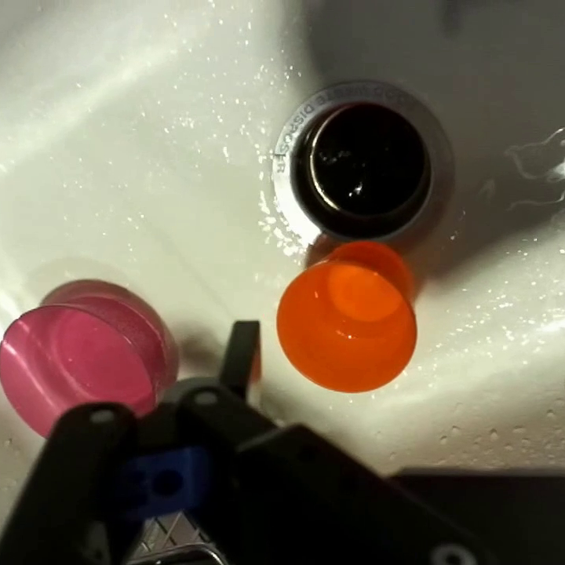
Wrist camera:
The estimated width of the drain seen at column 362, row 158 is eleven centimetres.
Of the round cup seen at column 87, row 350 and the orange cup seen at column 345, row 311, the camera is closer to the orange cup.
